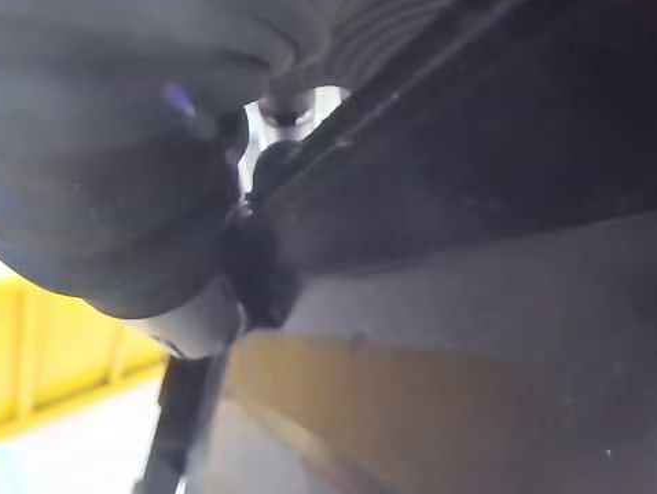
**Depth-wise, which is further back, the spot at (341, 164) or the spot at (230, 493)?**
spot at (230, 493)

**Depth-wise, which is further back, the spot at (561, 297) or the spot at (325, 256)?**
spot at (325, 256)

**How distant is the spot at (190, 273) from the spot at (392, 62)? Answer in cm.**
5.3

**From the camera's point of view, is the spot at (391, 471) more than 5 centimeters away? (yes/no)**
yes

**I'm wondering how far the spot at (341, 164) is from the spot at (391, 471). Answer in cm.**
6.1

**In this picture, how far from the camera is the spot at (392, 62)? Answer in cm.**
7.6

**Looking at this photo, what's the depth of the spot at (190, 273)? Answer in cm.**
7.5

